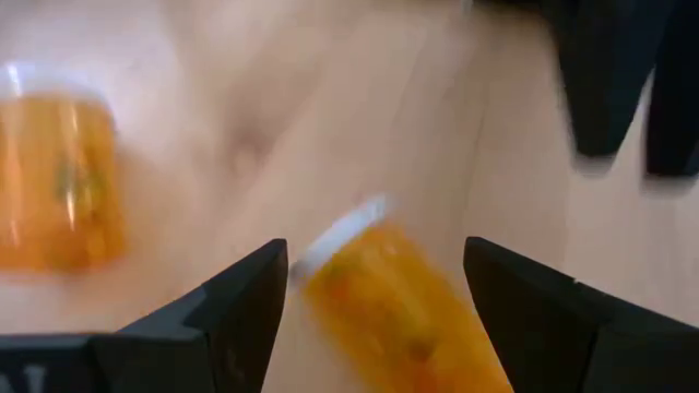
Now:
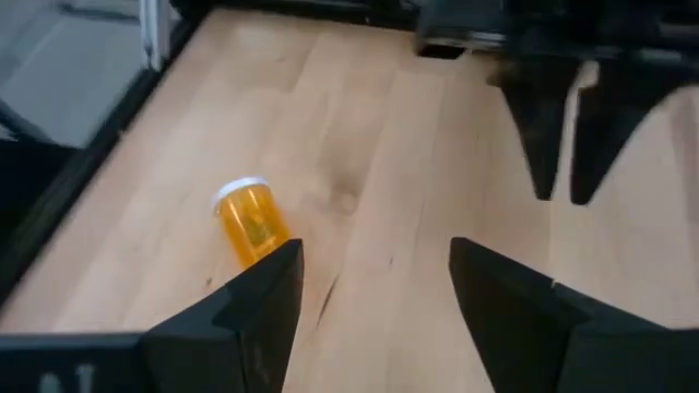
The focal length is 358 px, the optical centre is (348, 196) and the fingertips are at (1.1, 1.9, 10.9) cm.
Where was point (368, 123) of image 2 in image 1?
[307, 61]
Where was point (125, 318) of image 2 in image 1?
out of view
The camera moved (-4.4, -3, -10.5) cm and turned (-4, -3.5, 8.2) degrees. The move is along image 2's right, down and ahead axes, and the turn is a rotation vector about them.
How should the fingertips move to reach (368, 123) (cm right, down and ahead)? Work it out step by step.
In image 1: (307, 61)
Lens distortion: small
Without the rotation = (307, 61) rotated by (4, 3.5, -8.2) degrees = (307, 39)
Parallax in y = 39 - 123 = -84 px
Pixels from centre = 39 - 196 = -157 px
Depth = (focal length * move down - pixels from centre * move ahead) / parallax = (358 * (-3) - (-157) * (-10.5)) / (-84) = (-1074 - 1648.5) / (-84) = -2722.5 / (-84) = 32.4 cm
Right of the camera = (x - centre x) * depth / focal length = (368 - 348) * 32.4 / 358 = 1.8 cm
Down from the camera = (y - centre y) * depth / focal length = (123 - 196) * 32.4 / 358 = -6.6 cm
From the fingertips = (right, down, depth) - fingertips = (1.8, -6.6, 32.4) - (1.1, 1.9, 10.9) = (0.7, -8.5, 21.5) cm
Between the fingers? no
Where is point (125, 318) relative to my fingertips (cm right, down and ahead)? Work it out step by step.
In image 1: out of view, so can't triangulate
Depth ≈ 25.7 cm
Right of the camera ≈ -16.3 cm
Down from the camera ≈ 8.9 cm
From the fingertips = (right, down, depth) - fingertips = (-16.3, 8.9, 25.7) - (1.1, 1.9, 10.9) = (-17.4, 7.0, 14.8) cm
Between the fingers? no
